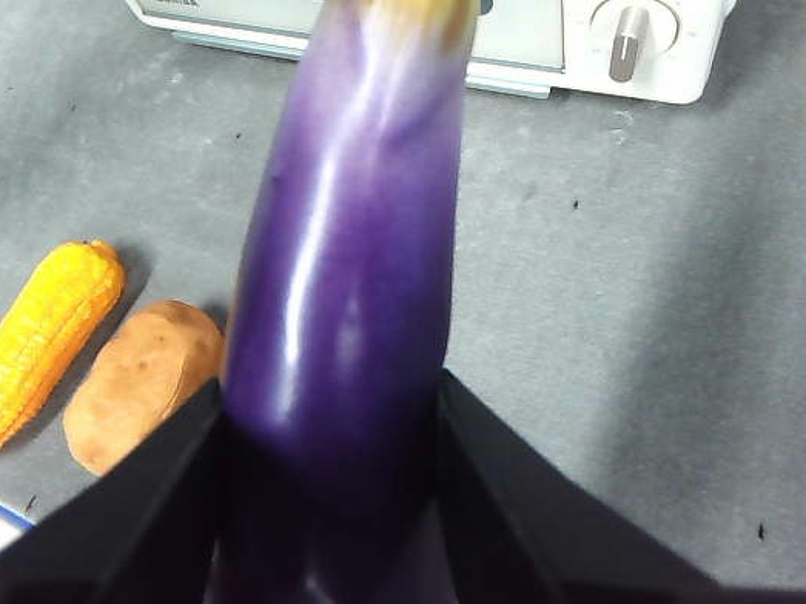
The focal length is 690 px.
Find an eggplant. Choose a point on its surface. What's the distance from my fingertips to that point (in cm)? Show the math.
Where the fingertips would meet: pixel (330, 398), depth: about 12.3 cm
Eggplant: pixel (352, 282), depth: about 9.4 cm
Ahead = object depth - fingertip depth = 9.4 - 12.3 = -2.9 cm
Right of the fingertips: about 0.3 cm
Down from the fingertips: about -2.3 cm
Total distance = sqrt(ahead^2 + right^2 + down^2) = sqrt((-2.9)^2 + 0.3^2 + (-2.3)^2) = 3.7 cm
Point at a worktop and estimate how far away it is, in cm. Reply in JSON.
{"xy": [621, 265], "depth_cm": 34.2}
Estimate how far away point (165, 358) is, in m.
0.339
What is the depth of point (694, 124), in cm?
36.5
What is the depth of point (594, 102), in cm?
38.9
